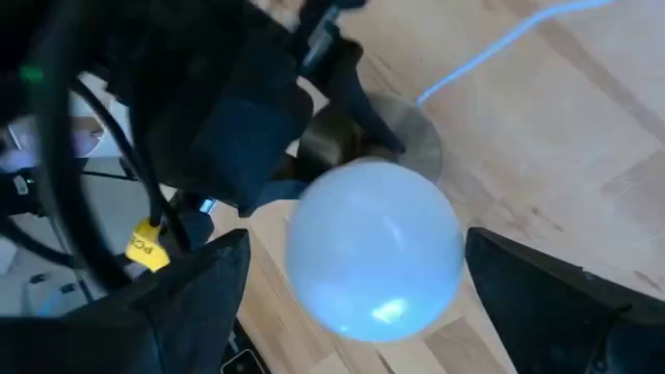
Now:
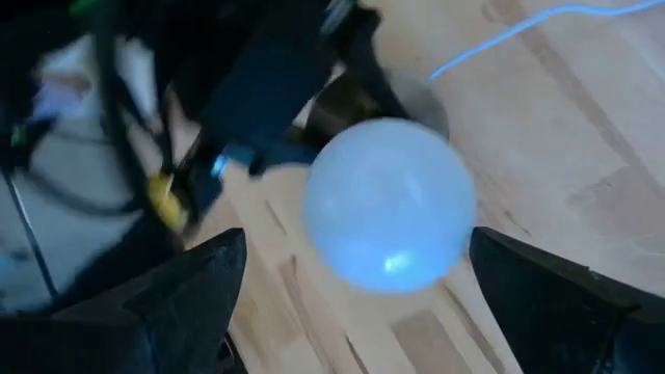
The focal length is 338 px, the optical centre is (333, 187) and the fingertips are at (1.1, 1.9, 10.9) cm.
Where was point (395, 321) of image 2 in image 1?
[429, 333]
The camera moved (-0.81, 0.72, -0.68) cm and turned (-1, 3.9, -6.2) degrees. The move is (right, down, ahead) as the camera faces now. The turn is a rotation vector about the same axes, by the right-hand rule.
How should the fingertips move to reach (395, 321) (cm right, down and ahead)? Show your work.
Match in image 1: (429, 333)
Lens distortion: small
With the camera's turn undone = (429, 333) rotated by (1, -3.9, 6.2) degrees = (388, 332)
Shift in y = 332 − 321 = 11 px
Pixels from centre = 332 − 187 = 145 px
Depth = (focal length × move down − pixels from centre × move ahead) ÷ shift = (338 × 0.72 − 145 × (-0.68)) ÷ 11 = (243.36 − (-98.6)) ÷ 11 = 341.96 ÷ 11 = 31.1 cm
Right of the camera = (x − centre x) × depth ÷ focal length = (395 − 333) × 31.1 ÷ 338 = 5.7 cm
Down from the camera = (y − centre y) × depth ÷ focal length = (321 − 187) × 31.1 ÷ 338 = 12.3 cm
Offset = (right, down, depth) − fingertips = (5.7, 12.3, 31.1) − (1.1, 1.9, 10.9) = (4.6, 10.4, 20.2) cm
Between the fingers? no
